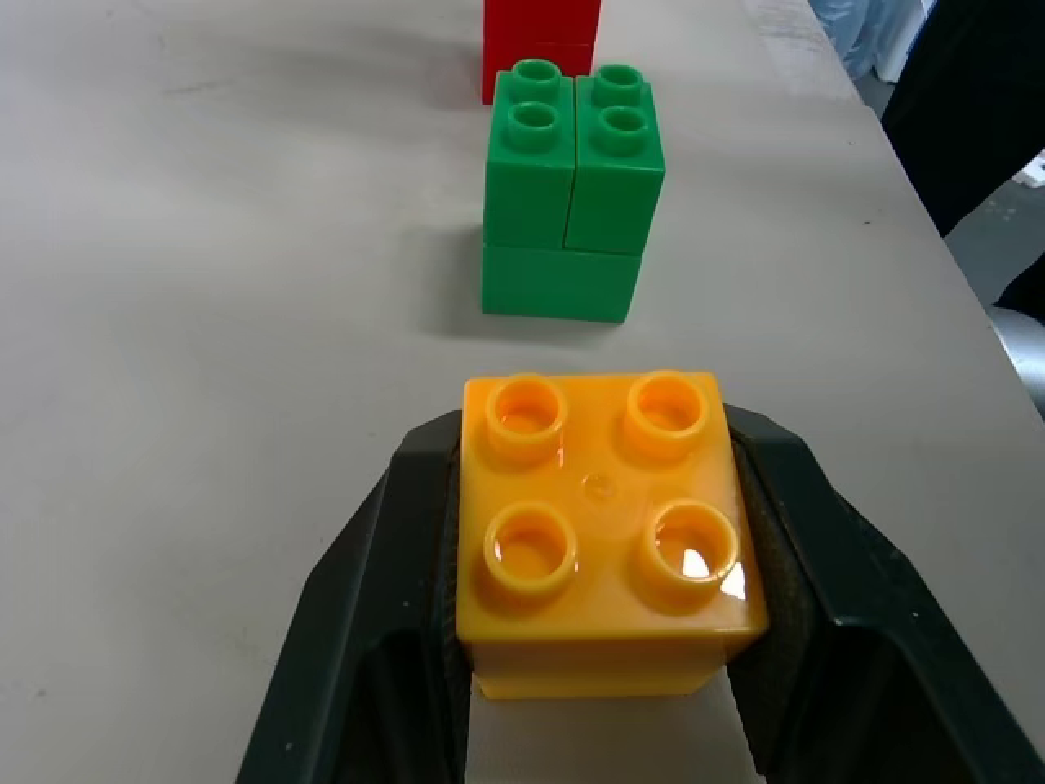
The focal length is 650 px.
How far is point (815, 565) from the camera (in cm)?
6.3
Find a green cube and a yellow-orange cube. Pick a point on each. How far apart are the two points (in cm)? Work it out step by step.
Green cube: pixel (618, 180), depth ~ 10.8 cm
Yellow-orange cube: pixel (611, 583), depth ~ 6.7 cm
Offset in the image plane ~ 5.6 cm
Depth offset = 10.8 - 6.7 = 4.1 cm
Total distance = sqrt(offset in the image plane**2 + depth offset**2) = sqrt(5.6**2 + 4.1**2) = 6.9 cm
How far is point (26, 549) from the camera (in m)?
0.094
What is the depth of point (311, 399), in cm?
11.4
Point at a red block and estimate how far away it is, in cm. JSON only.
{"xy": [572, 61], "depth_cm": 17.5}
